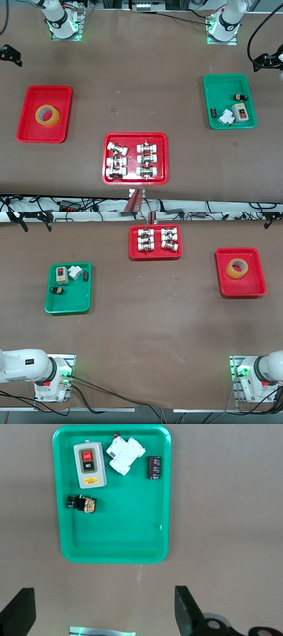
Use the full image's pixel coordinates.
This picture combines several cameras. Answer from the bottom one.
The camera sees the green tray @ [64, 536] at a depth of fifty-eight centimetres.
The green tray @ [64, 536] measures twenty-six centimetres across.
